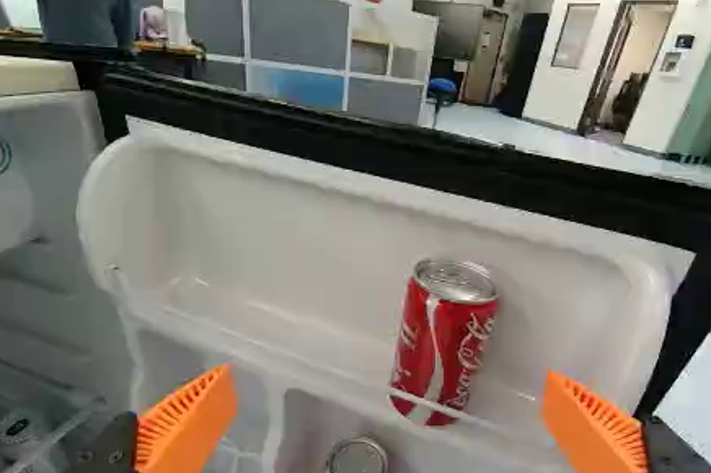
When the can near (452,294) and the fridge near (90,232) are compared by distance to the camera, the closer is the can.
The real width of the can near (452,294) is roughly 5.2 cm.
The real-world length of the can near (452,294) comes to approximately 8.8 cm.
